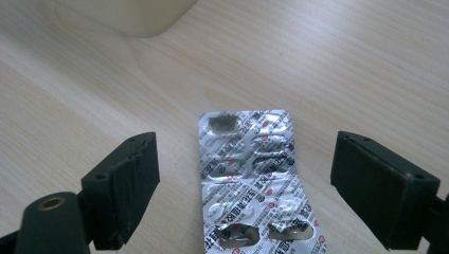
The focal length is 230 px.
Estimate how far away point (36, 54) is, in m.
0.169
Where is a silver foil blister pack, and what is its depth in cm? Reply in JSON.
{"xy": [261, 220], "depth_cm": 11.5}
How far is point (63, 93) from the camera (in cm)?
15.7
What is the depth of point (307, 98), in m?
0.170
